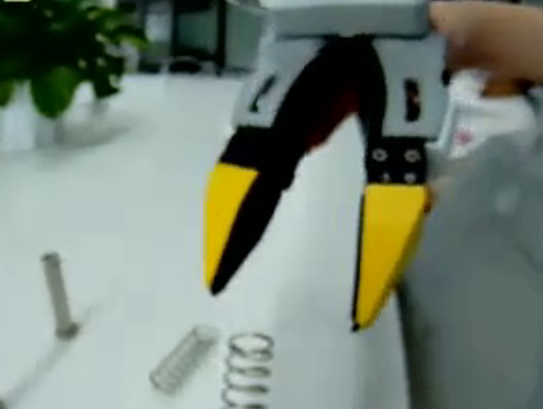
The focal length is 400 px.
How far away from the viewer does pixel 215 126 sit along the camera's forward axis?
31.28 inches

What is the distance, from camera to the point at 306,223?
0.411 m

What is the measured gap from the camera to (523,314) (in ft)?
0.666

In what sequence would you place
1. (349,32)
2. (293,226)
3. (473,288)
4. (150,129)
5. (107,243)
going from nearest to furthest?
(349,32) → (473,288) → (107,243) → (293,226) → (150,129)

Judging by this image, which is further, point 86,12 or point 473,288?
point 86,12

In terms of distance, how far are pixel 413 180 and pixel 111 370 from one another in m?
0.187

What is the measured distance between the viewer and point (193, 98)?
113.9 cm

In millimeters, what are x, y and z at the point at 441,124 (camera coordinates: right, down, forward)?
(64, -32, 139)

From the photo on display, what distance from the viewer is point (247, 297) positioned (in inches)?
11.07

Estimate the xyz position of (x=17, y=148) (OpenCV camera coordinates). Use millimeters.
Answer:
(-426, -113, 575)

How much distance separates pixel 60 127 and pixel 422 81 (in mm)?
654

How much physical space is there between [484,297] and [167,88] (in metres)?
1.263

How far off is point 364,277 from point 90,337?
0.184 m

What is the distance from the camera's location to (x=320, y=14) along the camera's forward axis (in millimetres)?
165

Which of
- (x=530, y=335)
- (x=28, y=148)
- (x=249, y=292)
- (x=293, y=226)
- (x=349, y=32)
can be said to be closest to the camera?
(x=349, y=32)

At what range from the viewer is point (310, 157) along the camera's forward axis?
0.643m

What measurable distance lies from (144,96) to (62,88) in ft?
2.124

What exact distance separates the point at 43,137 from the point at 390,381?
2.091 ft

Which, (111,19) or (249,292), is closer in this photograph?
(249,292)

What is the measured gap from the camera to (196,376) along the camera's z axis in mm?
206

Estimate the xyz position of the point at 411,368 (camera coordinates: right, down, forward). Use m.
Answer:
(0.100, 0.109, 0.247)

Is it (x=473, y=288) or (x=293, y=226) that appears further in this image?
(x=293, y=226)

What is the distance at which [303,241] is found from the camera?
37.3 cm
